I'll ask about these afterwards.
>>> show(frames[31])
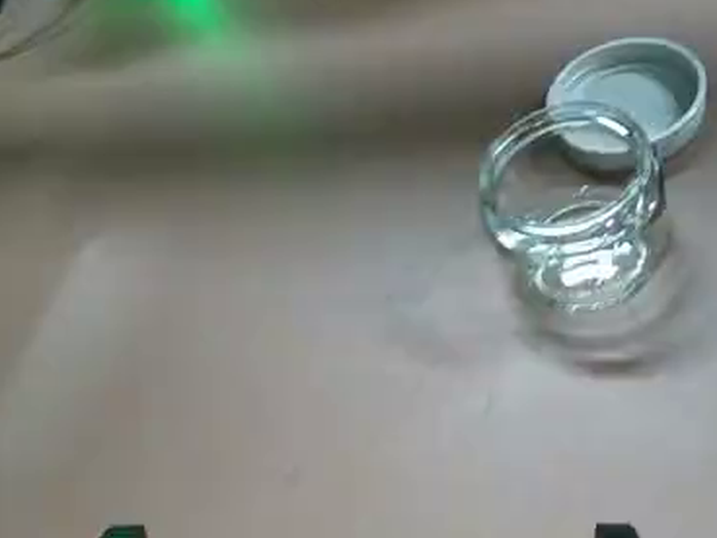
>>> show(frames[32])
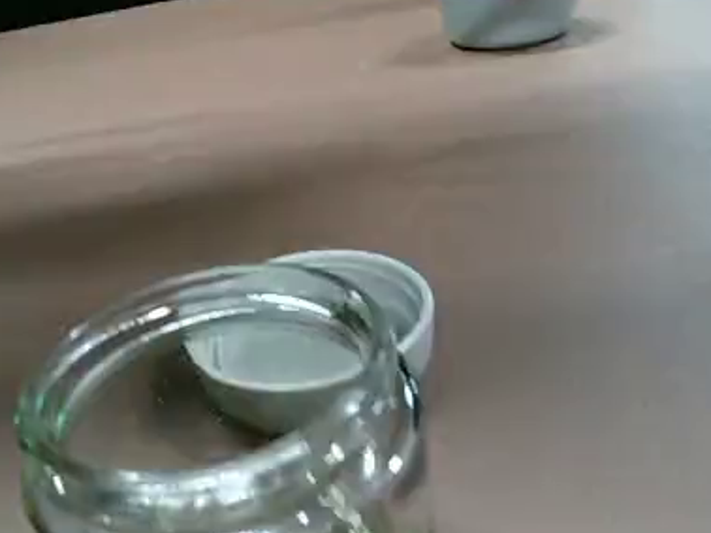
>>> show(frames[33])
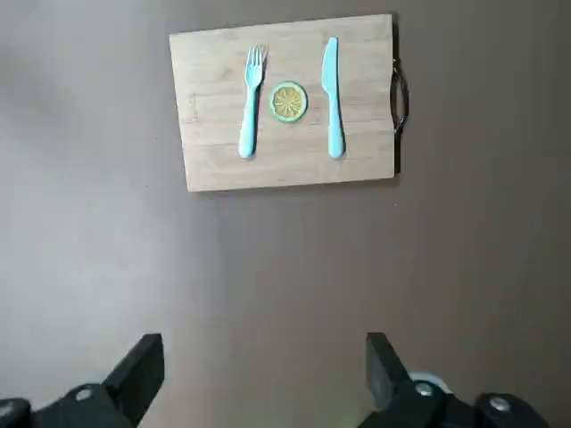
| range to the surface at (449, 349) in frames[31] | 377mm |
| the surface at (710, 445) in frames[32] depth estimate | 201mm |
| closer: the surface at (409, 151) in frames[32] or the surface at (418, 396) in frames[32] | the surface at (418, 396) in frames[32] |
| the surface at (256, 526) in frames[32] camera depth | 142mm |
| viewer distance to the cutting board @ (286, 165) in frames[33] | 552mm |
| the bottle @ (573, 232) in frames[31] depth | 334mm |
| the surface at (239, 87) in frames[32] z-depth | 615mm |
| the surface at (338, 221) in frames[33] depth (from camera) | 576mm |
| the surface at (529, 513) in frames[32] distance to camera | 187mm |
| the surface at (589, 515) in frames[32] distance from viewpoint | 185mm |
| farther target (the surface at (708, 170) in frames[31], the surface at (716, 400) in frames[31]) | the surface at (708, 170) in frames[31] |
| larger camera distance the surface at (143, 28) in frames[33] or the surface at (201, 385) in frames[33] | the surface at (201, 385) in frames[33] |
